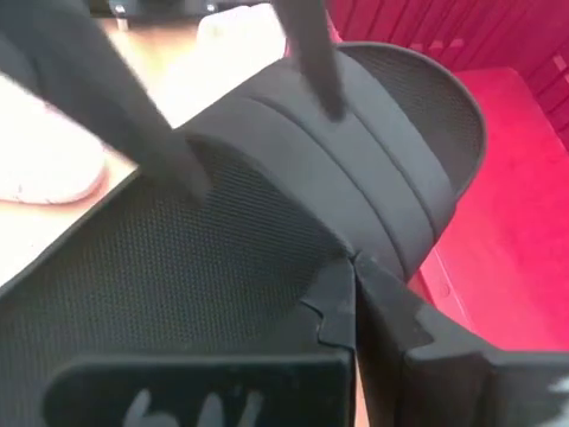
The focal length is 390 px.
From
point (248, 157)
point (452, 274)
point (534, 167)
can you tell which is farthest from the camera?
point (534, 167)

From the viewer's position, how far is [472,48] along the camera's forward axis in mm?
512

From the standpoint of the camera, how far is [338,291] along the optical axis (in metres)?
0.08

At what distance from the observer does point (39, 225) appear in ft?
1.24

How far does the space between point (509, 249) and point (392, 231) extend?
40.9 cm

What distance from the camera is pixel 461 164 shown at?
15.7 cm

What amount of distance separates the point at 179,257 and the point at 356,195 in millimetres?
65

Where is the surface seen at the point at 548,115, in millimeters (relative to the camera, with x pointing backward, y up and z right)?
(-553, 150, 405)

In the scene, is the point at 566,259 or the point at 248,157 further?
the point at 566,259

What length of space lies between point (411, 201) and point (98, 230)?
0.354 ft

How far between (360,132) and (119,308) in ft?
0.34

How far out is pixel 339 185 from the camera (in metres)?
0.12

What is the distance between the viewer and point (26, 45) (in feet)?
0.26

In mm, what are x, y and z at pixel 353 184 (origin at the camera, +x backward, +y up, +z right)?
(-126, 10, 23)

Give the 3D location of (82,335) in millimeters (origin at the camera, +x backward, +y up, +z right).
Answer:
(-138, -42, -69)

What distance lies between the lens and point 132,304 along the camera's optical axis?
13.9 cm

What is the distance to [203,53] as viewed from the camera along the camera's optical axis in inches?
18.56

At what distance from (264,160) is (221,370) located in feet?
0.31

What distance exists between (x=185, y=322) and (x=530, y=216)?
0.50 metres

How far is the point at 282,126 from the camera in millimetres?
125

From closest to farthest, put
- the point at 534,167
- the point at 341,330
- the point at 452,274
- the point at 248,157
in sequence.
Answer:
the point at 341,330 < the point at 248,157 < the point at 452,274 < the point at 534,167

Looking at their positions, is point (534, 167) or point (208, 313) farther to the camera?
point (534, 167)

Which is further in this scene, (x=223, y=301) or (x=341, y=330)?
(x=223, y=301)
